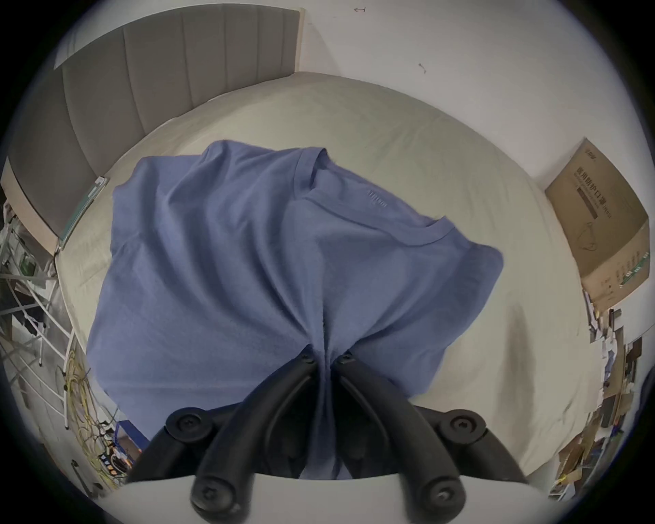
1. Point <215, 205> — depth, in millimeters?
169 millimeters
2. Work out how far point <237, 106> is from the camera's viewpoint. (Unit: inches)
12.6 inches
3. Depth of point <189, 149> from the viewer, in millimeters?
224 millimeters
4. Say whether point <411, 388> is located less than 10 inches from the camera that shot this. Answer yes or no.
yes
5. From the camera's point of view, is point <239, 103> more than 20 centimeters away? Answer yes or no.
yes
